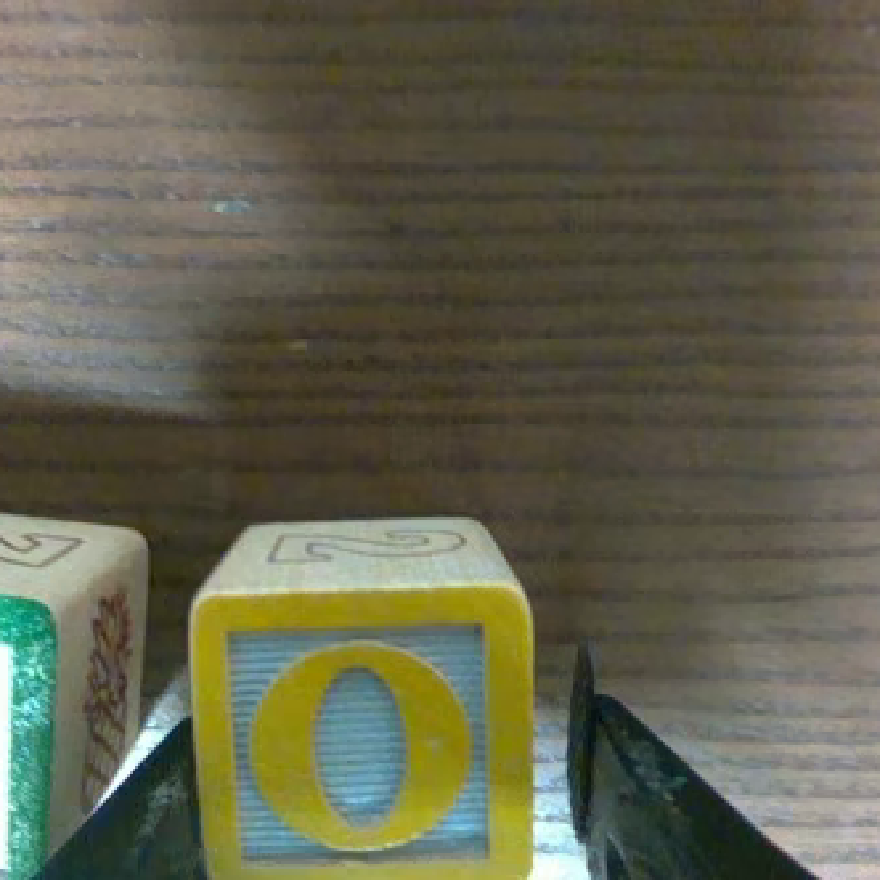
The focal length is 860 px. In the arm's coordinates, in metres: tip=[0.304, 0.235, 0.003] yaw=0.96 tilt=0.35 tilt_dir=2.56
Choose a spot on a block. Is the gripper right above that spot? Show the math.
Block: pixel (356, 613)
Going straight down, the gripper lands at: (379, 789)
Offset right in the picture ≈ -0.001 m
Offset up in the picture ≈ 0.025 m
Picture right, in the arm's axes = (cos(yaw), sin(yaw)) = (cos(0.96), sin(0.96)) = (0.574, 0.819)
Picture up, in the arm's axes = (-sin(yaw), cos(yaw)) = (-0.819, 0.574)
Move = offset right · picture right + offset up · picture up = -0.001 · (0.574, 0.819) + 0.025 · (-0.819, 0.574) = (-0.021, 0.014) m
Goal = tip + move = (0.304, 0.235) + (-0.021, 0.014) = (0.283, 0.249) m
Distance to move = √((-0.021)² + 0.014²) = 0.025 m
Lined up (within 0.02 m)? 0.025 ≥ 0.02, so no
